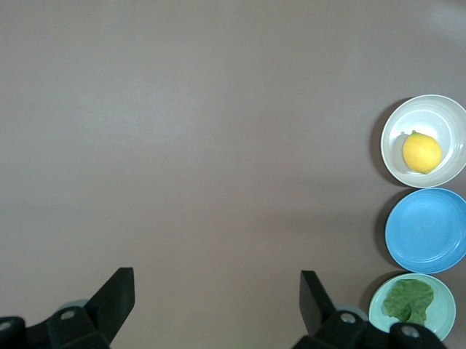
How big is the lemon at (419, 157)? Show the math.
True size ~ 7.3 cm
Opposite edges: (413, 170), (430, 137)
Size in the image = sqrt((430 - 413)**2 + (170 - 137)**2) = 37 px
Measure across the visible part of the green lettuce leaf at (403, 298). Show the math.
True size ~ 10.1 cm
Opposite edges: (387, 293), (428, 307)
Size in the image = sqrt((428 - 387)**2 + (307 - 293)**2) = 43 px
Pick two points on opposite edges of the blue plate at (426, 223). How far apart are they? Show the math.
True size ~ 19.8 cm
Opposite edges: (425, 188), (425, 273)
Size in the image = 273 - 188 = 85 px
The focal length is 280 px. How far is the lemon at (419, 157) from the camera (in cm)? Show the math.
Depth = focal length * true size / size in the image = 280 * 7.3 / 37 = 55.2 cm
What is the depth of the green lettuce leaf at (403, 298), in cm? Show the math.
Depth = focal length * true size / size in the image = 280 * 10.1 / 43 = 65.8 cm
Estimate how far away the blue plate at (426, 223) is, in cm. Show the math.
Depth = focal length * true size / size in the image = 280 * 19.8 / 85 = 65.2 cm
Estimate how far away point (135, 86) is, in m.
0.610
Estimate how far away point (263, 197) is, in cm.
64.0
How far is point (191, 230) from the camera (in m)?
0.650
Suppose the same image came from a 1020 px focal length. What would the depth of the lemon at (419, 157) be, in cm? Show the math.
Depth = focal length * true size / size in the image = 1020 * 7.3 / 37 = 201.2 cm
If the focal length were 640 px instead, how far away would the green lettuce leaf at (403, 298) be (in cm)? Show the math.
Depth = focal length * true size / size in the image = 640 * 10.1 / 43 = 150.3 cm
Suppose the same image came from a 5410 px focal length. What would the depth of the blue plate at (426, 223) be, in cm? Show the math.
Depth = focal length * true size / size in the image = 5410 * 19.8 / 85 = 1260.2 cm
